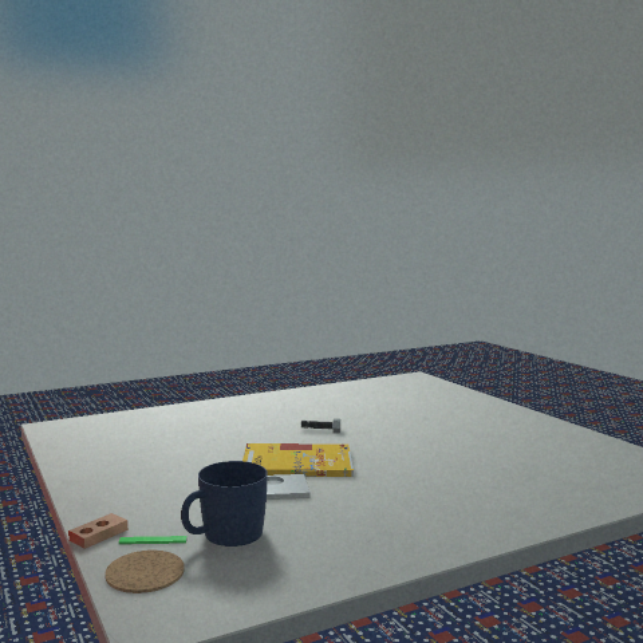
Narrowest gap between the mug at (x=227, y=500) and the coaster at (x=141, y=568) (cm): 3.2
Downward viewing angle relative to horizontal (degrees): 9
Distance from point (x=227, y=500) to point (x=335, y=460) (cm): 33.2
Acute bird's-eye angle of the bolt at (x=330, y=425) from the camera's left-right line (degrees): 7
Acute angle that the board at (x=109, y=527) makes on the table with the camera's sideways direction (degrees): 53
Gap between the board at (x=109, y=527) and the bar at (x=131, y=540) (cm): 1.5
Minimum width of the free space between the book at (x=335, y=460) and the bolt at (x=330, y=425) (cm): 8.5
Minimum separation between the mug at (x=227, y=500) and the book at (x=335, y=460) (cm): 15.9
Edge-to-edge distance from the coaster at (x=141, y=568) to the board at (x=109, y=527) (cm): 5.9
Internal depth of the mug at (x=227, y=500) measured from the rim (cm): 7.8
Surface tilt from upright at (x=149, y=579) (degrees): 90
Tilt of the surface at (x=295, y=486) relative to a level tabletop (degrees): 1
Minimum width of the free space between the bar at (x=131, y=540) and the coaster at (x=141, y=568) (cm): 2.4
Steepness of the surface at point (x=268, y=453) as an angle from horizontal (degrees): 0
